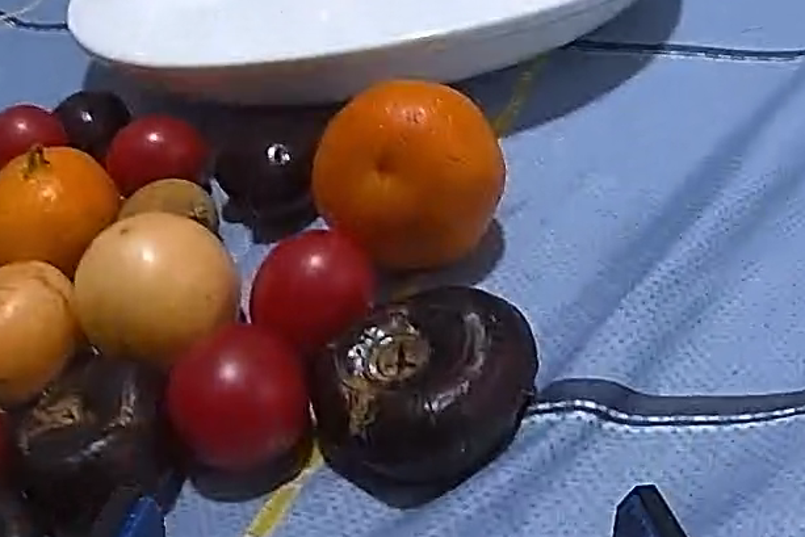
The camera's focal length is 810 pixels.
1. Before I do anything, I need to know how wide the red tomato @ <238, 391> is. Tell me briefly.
roughly 0.030 metres
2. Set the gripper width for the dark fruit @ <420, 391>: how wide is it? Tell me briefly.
That'd be about 0.047 metres.
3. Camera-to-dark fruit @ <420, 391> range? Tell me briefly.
Estimated at 0.157 metres.
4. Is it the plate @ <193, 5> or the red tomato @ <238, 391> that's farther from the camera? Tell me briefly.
The plate is farther.
